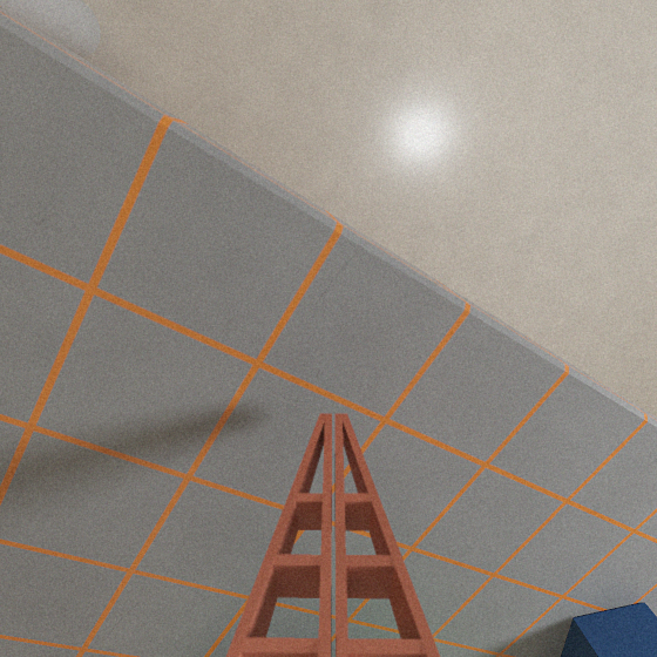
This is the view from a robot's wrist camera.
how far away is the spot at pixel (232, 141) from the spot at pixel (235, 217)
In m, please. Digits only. 0.82
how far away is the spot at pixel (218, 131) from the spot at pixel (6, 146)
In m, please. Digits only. 0.82
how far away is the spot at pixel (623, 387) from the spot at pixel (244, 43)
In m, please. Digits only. 1.39
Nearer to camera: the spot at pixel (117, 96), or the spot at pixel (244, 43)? spot at pixel (117, 96)
